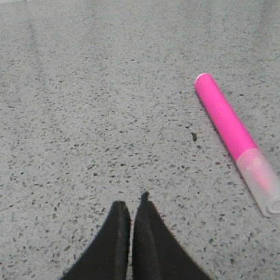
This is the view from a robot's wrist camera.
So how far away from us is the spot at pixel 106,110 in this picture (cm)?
The depth is 25.4 centimeters.
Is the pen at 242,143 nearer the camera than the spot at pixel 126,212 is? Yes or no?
no
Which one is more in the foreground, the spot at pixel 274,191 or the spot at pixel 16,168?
Should be the spot at pixel 274,191.
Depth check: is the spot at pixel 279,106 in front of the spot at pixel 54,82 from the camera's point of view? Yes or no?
yes
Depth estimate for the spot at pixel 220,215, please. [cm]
Depth: 17.1 centimeters.
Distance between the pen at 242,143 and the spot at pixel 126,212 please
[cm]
Close to 11.2 centimeters.
